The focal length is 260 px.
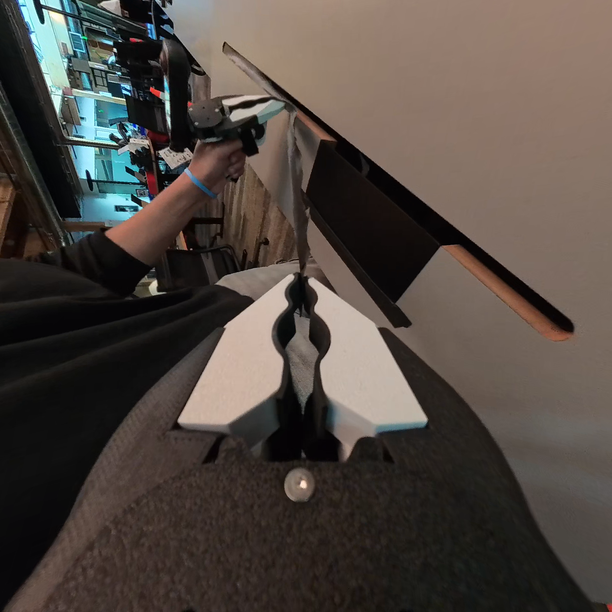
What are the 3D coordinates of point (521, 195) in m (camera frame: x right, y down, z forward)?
(0.160, -0.082, 0.193)

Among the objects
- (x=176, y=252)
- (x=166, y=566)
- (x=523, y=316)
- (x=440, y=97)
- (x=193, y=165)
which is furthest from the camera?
(x=176, y=252)

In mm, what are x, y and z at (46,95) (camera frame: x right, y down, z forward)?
(-4650, -3782, 4611)

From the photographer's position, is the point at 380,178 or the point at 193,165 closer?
the point at 380,178

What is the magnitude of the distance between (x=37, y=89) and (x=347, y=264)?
7198mm

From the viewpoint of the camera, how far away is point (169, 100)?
0.357m

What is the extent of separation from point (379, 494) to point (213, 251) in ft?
8.156

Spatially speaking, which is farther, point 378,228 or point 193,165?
point 193,165

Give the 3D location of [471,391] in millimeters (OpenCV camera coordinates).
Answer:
(159, 81, 249)

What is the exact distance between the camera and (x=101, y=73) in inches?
194.33

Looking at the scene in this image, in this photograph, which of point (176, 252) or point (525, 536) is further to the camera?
point (176, 252)

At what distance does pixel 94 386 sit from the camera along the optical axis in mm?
236

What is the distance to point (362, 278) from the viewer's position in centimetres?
35.5

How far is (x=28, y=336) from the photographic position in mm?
256

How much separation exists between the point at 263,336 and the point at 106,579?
62 mm

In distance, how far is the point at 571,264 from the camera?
176mm

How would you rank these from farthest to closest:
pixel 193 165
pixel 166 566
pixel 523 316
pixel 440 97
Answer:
pixel 193 165 → pixel 440 97 → pixel 523 316 → pixel 166 566

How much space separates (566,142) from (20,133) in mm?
7495

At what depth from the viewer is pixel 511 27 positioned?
183mm

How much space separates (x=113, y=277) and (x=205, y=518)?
0.550m

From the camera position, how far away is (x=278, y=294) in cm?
11.5

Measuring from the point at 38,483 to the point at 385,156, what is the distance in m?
0.422

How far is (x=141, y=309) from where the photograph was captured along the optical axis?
341 mm
